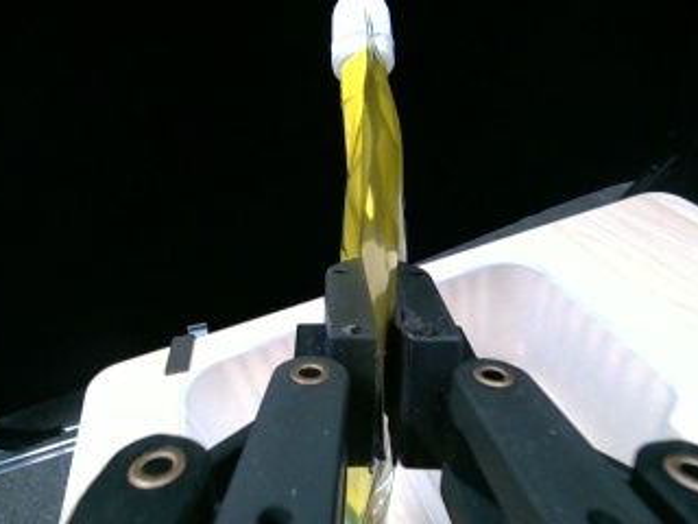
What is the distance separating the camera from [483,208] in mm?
1031

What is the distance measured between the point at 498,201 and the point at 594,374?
0.794 metres

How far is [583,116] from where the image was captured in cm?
100.4

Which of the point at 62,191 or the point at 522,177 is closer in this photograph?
the point at 62,191

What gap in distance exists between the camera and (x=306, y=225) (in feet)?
2.960

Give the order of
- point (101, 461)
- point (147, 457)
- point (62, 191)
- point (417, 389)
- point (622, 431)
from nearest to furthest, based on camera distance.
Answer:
1. point (147, 457)
2. point (417, 389)
3. point (622, 431)
4. point (101, 461)
5. point (62, 191)

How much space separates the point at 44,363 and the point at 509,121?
1041mm

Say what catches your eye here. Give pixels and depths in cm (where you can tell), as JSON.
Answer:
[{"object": "tub", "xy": [566, 337], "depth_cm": 30.1}, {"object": "thin pouch", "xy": [371, 177]}]

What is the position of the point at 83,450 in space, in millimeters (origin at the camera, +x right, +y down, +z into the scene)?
(-207, 147, 356)

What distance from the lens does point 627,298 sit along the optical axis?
401 millimetres

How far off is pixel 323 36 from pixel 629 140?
0.769 m

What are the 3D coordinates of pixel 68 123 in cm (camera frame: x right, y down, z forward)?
(-42.6, -21.1, 69.6)

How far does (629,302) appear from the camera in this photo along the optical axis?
39.6 centimetres

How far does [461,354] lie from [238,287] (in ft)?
2.929

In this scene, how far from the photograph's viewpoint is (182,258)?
86.7cm

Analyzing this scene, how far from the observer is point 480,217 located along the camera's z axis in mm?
1045

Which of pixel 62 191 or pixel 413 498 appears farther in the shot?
pixel 62 191

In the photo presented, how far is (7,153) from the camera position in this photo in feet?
2.277
